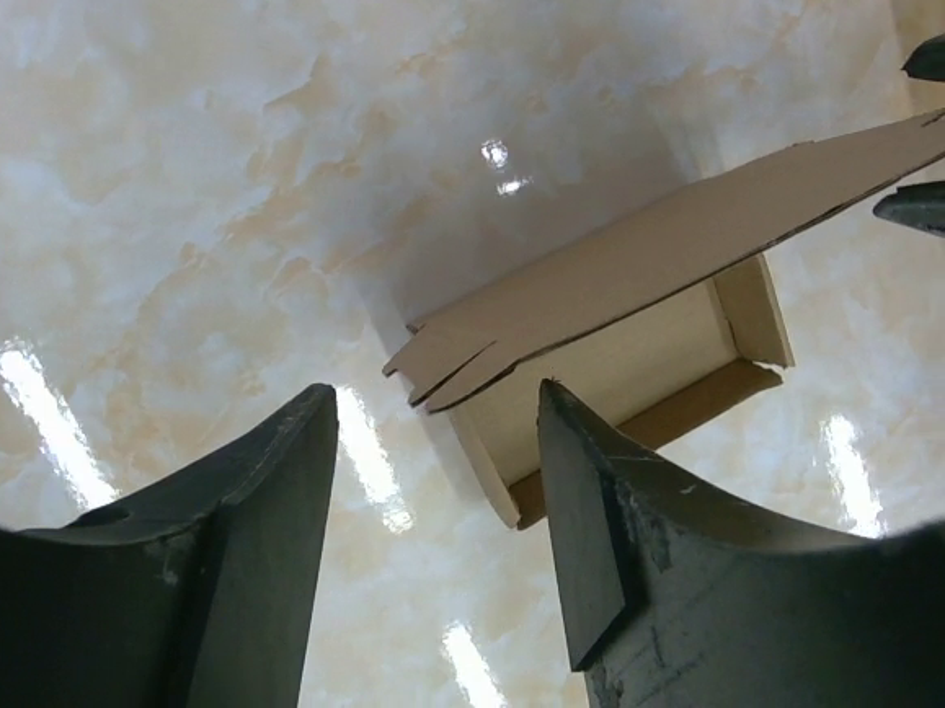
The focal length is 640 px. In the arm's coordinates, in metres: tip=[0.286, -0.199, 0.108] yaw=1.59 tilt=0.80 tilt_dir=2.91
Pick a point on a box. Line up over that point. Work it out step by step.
Box: pixel (674, 364)
Going straight down, the gripper lands at: (377, 345)
Offset right in the image ≈ 0.128 m
Offset up in the image ≈ -0.014 m
Image right, in the arm's axes = (cos(yaw), sin(yaw)) = (cos(1.59), sin(1.59)) = (-0.019, 1.000)
Image up, in the arm's axes = (-sin(yaw), cos(yaw)) = (-1.000, -0.019)
Move = offset right · image right + offset up · image up = 0.128 · (-0.019, 1.000) + (-0.014) · (-1.000, -0.019) = (0.012, 0.128) m
New position = tip + move = (0.286, -0.199) + (0.012, 0.128) = (0.298, -0.071) m
Distance to move = √(0.012² + 0.128²) = 0.129 m
Lined up already (within 0.02 m)? 0.129 ≥ 0.02, so no
